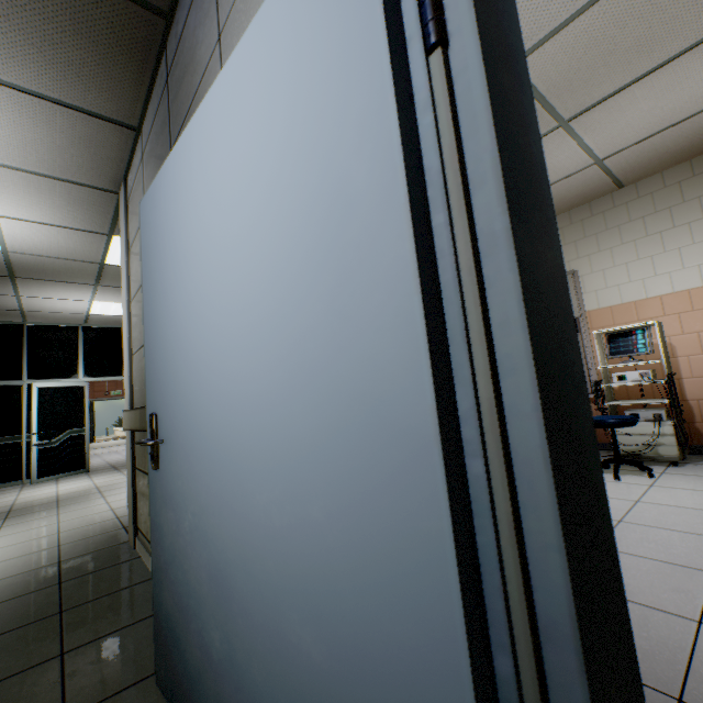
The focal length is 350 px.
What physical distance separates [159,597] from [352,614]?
116 centimetres

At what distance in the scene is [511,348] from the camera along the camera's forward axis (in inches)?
20.7

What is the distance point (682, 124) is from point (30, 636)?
627 cm

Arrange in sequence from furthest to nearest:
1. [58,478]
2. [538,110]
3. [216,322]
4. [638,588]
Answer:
[58,478], [538,110], [638,588], [216,322]

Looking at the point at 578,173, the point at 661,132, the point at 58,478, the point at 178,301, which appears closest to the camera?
the point at 178,301

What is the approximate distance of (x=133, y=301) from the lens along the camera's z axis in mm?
3094

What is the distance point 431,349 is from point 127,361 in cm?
335

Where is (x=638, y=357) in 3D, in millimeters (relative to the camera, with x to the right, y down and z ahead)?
(3556, 75, 4352)

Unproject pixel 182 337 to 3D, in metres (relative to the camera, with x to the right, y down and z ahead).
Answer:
(-0.59, -0.05, 1.22)

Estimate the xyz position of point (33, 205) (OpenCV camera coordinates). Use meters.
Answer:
(-3.21, -1.47, 3.55)

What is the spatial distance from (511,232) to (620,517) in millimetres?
2944

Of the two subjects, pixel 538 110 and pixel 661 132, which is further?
pixel 661 132

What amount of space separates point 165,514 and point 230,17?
1939 millimetres

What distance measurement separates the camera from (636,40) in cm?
244

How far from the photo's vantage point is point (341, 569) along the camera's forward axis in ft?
2.13

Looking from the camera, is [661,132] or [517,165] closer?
[517,165]

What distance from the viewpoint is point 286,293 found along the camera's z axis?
0.78m

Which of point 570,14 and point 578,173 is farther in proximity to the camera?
point 578,173

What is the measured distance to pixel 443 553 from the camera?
1.65ft

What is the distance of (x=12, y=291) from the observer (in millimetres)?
5691

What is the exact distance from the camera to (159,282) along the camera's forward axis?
1409 millimetres

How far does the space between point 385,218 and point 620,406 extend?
207 inches

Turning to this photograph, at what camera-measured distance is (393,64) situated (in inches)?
23.1
